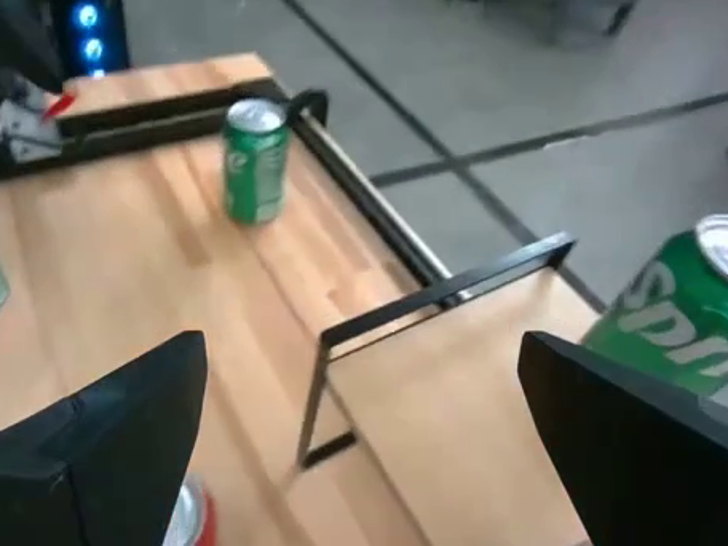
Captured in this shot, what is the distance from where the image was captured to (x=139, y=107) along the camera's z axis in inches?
25.95

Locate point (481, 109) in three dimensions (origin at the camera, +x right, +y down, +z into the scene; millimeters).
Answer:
(548, -773, 2494)

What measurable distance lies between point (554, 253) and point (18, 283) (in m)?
0.475

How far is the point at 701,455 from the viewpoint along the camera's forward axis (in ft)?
0.215

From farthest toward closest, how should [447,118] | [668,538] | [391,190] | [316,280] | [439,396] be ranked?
[447,118], [391,190], [316,280], [439,396], [668,538]

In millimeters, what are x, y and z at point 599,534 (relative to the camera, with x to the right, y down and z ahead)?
(38, 42, 86)

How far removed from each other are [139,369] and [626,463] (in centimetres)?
7.6

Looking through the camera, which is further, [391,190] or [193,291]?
[391,190]

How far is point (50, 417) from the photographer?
0.218ft

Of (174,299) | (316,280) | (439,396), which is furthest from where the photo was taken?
(316,280)

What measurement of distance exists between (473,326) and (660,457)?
10.87 inches

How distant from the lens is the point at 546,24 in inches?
128.86

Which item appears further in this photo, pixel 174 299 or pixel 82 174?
pixel 82 174

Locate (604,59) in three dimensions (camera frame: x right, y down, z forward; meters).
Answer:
(1.374, -1.225, 3.066)

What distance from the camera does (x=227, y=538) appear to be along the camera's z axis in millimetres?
367

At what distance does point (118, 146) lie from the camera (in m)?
0.614

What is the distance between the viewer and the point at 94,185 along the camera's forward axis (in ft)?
1.886

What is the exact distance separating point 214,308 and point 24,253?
20.4 centimetres

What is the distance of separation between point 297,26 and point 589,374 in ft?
9.987

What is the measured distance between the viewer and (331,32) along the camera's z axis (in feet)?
9.133

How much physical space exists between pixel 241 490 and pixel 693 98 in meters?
3.339

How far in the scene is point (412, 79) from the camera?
8.475 ft

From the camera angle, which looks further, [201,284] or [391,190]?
[391,190]
